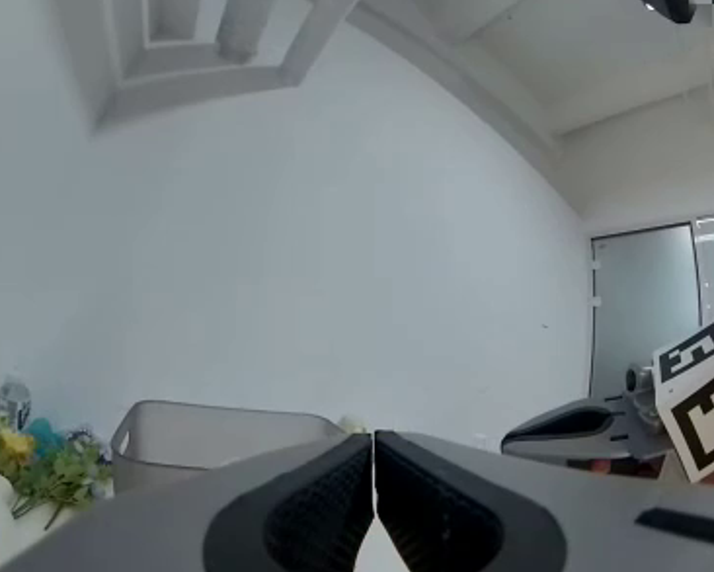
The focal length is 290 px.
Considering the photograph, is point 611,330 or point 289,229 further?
point 611,330

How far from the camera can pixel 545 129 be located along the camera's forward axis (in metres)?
2.29

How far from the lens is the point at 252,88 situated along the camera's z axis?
84.0 centimetres

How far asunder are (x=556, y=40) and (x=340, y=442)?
9.506 feet

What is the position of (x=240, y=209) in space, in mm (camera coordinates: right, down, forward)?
(-339, -221, 811)

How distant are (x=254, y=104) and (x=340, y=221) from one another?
48.7 centimetres

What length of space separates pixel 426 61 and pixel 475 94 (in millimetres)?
480

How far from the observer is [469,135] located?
142.8 cm

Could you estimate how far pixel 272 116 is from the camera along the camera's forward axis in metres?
0.87

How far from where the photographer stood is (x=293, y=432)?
56.7 cm

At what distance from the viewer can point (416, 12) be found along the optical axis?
59.24 inches

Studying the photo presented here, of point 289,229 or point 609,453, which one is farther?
point 289,229

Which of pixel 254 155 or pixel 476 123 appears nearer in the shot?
pixel 254 155

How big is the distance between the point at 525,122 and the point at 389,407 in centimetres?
251.8

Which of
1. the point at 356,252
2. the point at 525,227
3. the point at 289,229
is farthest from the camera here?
the point at 525,227

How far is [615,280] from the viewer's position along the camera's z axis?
211.4 centimetres

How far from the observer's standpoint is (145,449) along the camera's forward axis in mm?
432

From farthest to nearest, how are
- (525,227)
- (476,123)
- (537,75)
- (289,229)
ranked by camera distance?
(537,75) > (525,227) > (476,123) > (289,229)

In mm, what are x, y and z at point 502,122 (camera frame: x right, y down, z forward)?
(1104, -1250, 1920)

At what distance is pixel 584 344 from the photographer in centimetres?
207.1

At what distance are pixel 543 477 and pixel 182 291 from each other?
0.83 metres

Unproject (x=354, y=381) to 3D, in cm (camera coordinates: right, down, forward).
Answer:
(-1.0, 32.0, 95.6)

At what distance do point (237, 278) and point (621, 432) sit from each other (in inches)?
32.98
